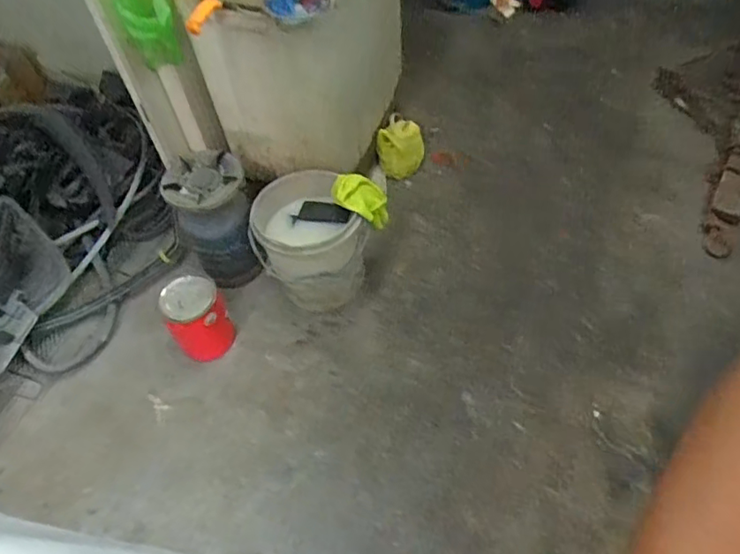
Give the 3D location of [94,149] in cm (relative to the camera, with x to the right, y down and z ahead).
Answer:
(-90.3, -41.8, 193.3)

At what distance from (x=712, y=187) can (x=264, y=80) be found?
4.124 feet

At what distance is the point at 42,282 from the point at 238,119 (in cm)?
76.2

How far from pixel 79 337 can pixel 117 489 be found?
17.67 inches

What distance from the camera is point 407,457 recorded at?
4.660ft

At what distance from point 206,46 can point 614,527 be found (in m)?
1.446

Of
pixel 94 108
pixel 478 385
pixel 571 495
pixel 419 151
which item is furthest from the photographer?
pixel 94 108

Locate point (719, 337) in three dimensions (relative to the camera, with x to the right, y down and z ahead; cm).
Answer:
(91.4, 15.8, 154.6)

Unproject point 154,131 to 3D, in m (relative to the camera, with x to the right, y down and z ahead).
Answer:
(-0.607, -0.411, 1.660)

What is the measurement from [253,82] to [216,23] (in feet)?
0.588

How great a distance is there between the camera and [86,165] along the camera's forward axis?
186.2cm

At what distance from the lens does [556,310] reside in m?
1.606

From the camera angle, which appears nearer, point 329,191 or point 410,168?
point 329,191

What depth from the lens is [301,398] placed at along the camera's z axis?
4.991ft

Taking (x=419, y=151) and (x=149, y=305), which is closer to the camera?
(x=149, y=305)

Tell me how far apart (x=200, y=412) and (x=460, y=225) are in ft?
3.114

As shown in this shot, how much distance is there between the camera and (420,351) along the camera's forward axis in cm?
161.0

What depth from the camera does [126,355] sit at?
1.647 m

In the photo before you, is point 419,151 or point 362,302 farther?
point 419,151

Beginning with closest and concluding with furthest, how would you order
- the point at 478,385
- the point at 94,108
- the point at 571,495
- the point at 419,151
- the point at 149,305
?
the point at 571,495
the point at 478,385
the point at 149,305
the point at 419,151
the point at 94,108

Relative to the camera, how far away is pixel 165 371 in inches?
63.70

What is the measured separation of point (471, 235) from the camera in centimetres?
186.5

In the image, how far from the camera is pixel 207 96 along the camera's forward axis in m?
1.587
